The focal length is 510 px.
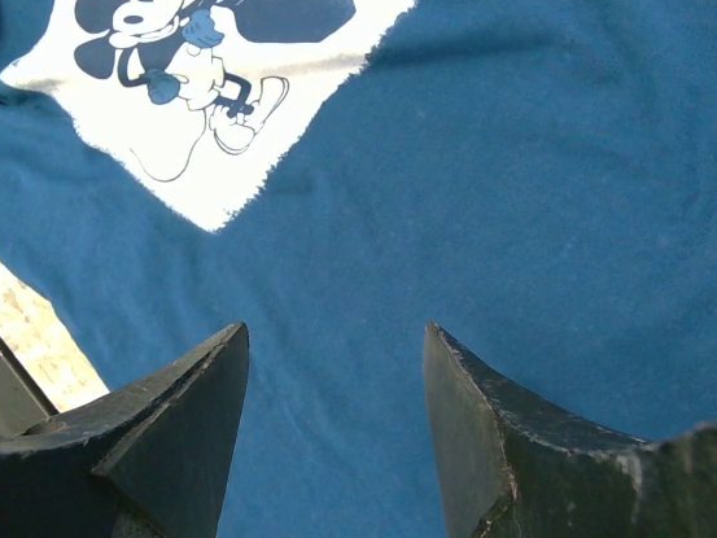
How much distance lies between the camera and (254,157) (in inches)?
10.25

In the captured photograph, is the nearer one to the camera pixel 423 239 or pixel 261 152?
pixel 423 239

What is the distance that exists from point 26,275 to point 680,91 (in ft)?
1.187

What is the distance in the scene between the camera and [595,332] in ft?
0.688

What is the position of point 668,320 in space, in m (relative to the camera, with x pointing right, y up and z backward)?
(0.121, -0.020, -0.199)

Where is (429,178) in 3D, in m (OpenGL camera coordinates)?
(0.032, 0.041, -0.231)

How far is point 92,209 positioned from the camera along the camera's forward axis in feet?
0.964

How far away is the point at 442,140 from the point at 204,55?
0.433 ft

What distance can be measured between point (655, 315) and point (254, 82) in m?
0.211

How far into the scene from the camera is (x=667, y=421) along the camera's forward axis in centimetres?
20.2

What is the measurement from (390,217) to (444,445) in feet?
0.456

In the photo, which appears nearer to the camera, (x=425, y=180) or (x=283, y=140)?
(x=425, y=180)

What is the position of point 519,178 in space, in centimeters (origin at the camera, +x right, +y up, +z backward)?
(6.8, 3.8, -21.7)

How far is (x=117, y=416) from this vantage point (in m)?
0.081

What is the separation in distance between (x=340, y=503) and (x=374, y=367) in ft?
0.240

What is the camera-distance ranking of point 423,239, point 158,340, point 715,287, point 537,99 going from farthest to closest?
point 158,340, point 423,239, point 537,99, point 715,287

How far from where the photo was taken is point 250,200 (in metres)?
0.263

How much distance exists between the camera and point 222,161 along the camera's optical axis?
0.266 metres

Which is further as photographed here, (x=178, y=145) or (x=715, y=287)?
(x=178, y=145)

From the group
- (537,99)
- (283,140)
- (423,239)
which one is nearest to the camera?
(537,99)

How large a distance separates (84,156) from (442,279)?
0.215 m

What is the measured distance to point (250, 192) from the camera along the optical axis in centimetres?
26.3

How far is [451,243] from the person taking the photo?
0.752 ft
